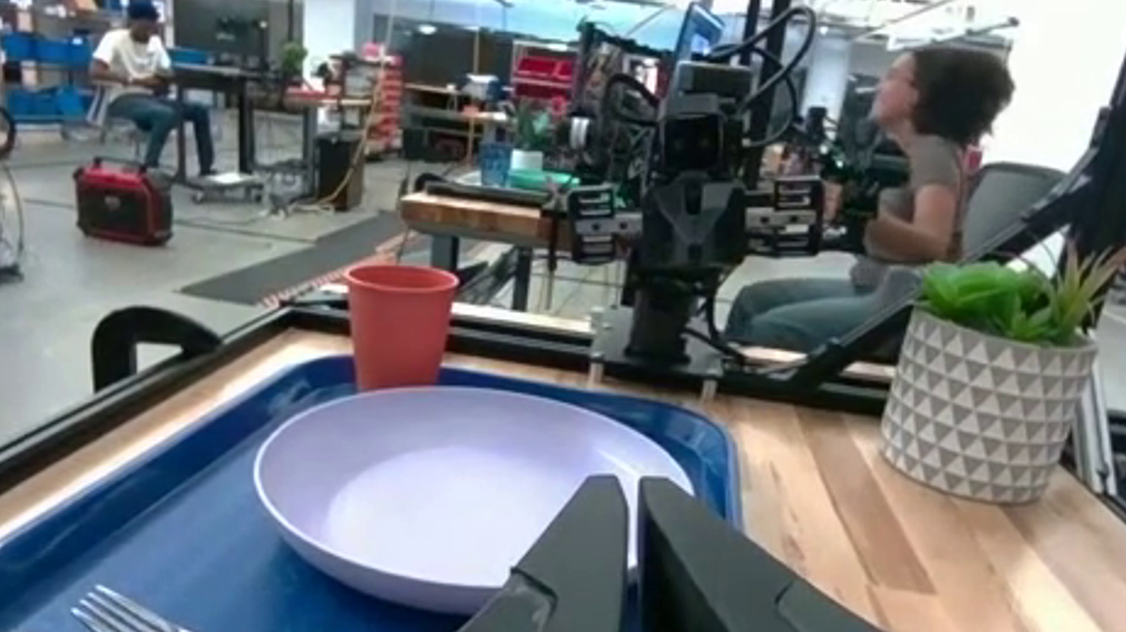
Query: From where this photo was taken, how far away is the plate? Reply in plain English.
Result: The plate lies at roughly 485 mm from the camera.
Query: How far is the cup seen at (401, 296) from where the picture was taken? Reply in plain English.
Result: The distance from the camera to the cup seen at (401, 296) is 514 mm.
Query: How wide does the cup seen at (401, 296) measure? Reply in plain English.
Result: The estimated width of the cup seen at (401, 296) is 63 mm.
